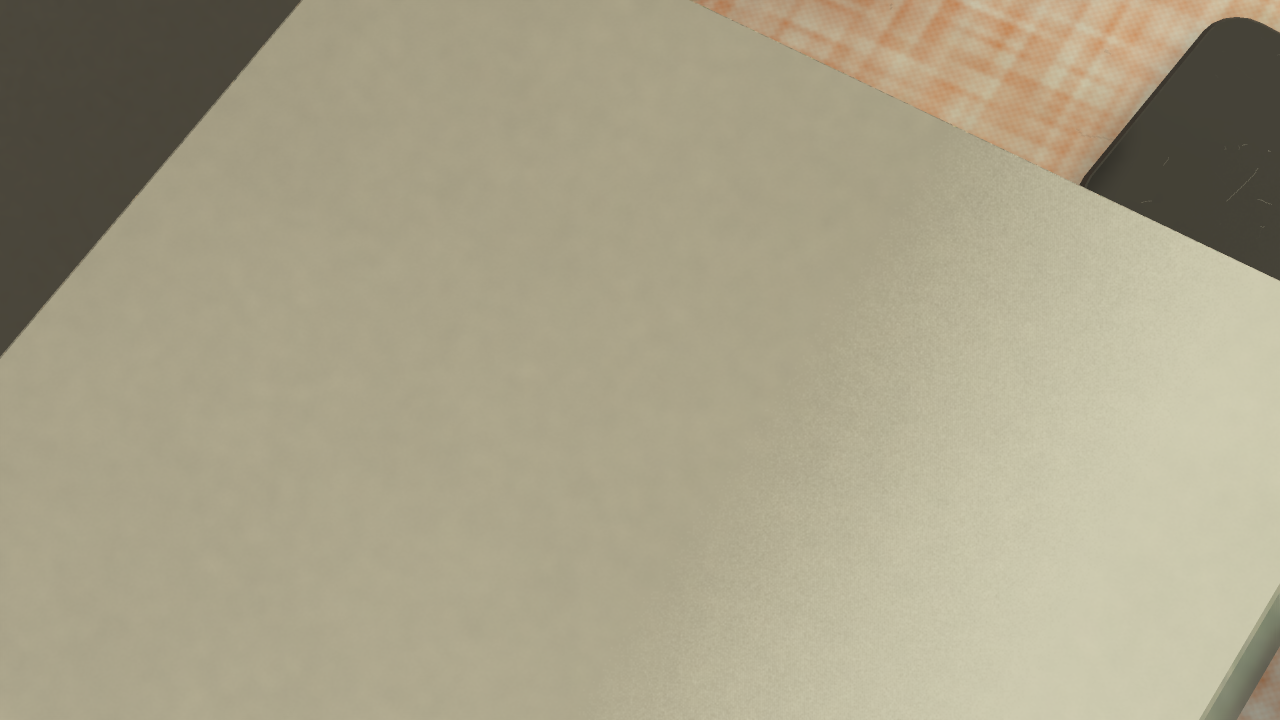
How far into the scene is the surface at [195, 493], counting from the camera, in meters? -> 0.715
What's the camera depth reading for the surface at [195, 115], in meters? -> 1.281
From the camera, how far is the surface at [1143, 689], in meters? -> 0.688
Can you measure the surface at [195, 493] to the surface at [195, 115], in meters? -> 0.583
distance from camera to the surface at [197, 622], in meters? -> 0.699
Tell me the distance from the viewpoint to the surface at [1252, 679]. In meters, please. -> 0.728
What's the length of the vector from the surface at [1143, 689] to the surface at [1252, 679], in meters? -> 0.050
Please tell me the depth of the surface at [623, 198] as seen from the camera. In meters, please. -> 0.753
